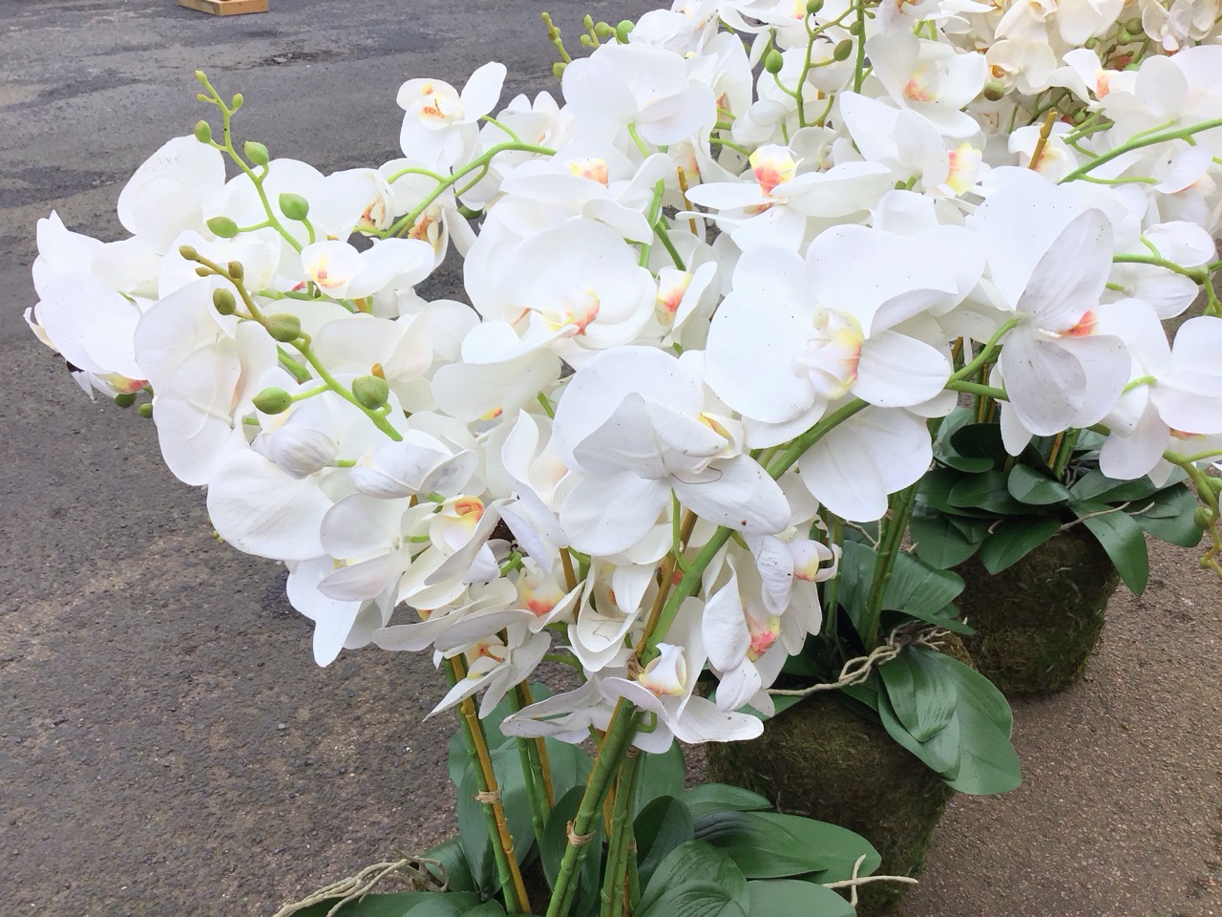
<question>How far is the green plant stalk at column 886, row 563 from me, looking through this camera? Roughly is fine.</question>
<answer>Roughly 1.3 m.</answer>
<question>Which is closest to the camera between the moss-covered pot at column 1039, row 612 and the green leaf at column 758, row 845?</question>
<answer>The green leaf.</answer>
